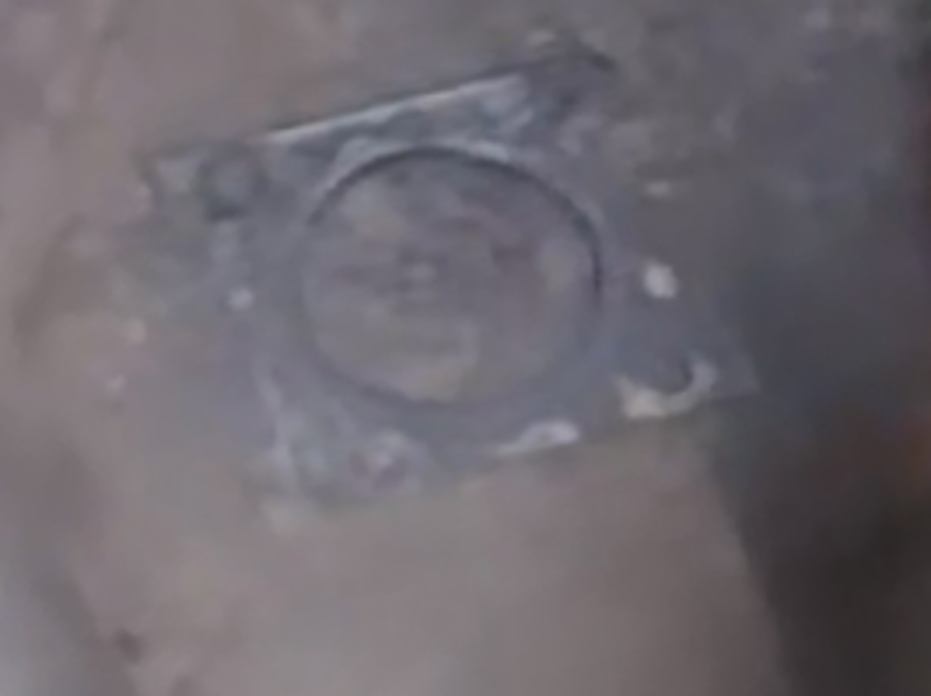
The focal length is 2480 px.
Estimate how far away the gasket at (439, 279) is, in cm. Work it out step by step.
Endpoints: (210, 321), (647, 201)
True size: about 10.9 cm
Apparent size = sqrt((647 - 210)^2 + (321 - 201)^2) = 453 px
Depth = focal length * true size / apparent size = 2480 * 10.9 / 453 = 59.7 cm
